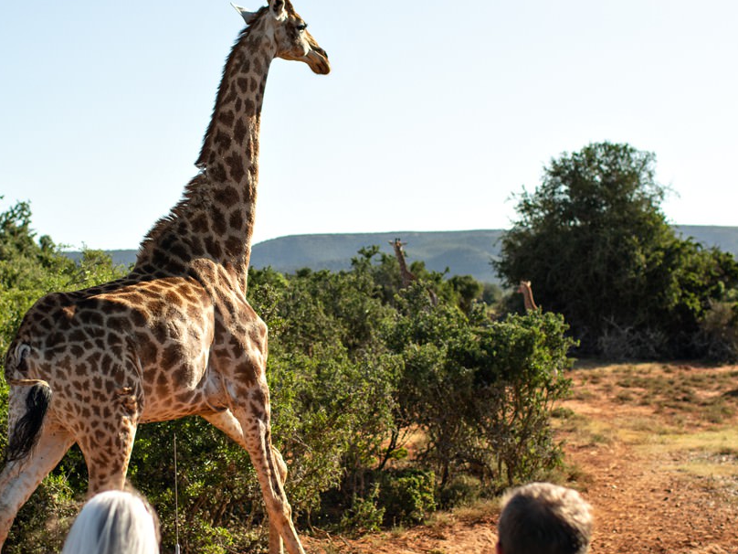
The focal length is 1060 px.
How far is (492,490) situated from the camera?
444 inches

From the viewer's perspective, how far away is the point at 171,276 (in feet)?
21.8

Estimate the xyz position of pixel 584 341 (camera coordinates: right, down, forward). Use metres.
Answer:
(5.25, 1.59, 26.75)

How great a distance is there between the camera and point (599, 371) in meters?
22.4

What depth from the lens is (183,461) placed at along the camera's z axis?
25.7 feet

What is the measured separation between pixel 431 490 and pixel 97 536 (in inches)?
333

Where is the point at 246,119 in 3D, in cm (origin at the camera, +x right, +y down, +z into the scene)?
(-86, -111, 744)

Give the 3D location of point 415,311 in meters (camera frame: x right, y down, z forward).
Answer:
(0.69, 0.53, 16.42)

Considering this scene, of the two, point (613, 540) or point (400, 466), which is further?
point (400, 466)

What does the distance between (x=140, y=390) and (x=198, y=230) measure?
152 centimetres

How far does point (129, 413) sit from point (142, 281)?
986mm

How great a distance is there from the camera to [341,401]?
31.5 feet

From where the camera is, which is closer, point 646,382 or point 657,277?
point 646,382

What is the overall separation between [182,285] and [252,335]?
0.62 metres

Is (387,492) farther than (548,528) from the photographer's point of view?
Yes

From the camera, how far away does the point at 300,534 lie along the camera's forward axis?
9.26 metres

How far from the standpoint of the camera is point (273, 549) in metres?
7.00

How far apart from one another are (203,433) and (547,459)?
16.4 ft

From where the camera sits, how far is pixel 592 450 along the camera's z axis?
45.0 ft

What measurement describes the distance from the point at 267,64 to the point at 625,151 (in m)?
22.1

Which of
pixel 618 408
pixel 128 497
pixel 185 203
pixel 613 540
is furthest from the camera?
pixel 618 408

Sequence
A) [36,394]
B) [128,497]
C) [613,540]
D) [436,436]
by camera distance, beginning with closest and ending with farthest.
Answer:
[128,497] → [36,394] → [613,540] → [436,436]

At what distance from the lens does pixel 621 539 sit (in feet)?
30.9
